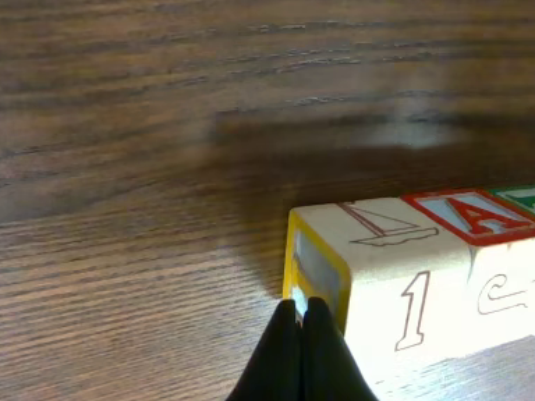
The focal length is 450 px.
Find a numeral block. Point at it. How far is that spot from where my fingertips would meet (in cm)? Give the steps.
Where the fingertips would meet: pixel (302, 322), depth ≈ 9.5 cm
Numeral block: pixel (375, 258), depth ≈ 9.0 cm
Ahead = object depth − fingertip depth = 9.0 − 9.5 = -0.5 cm
Right of the fingertips ≈ 1.5 cm
Down from the fingertips ≈ -1.5 cm
Distance = √(ahead² + right² + down²) = √((-0.5)² + 1.5² + (-1.5)²) = 2.2 cm
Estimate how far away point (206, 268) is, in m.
0.108
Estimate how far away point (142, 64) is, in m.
0.088
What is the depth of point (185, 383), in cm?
11.6
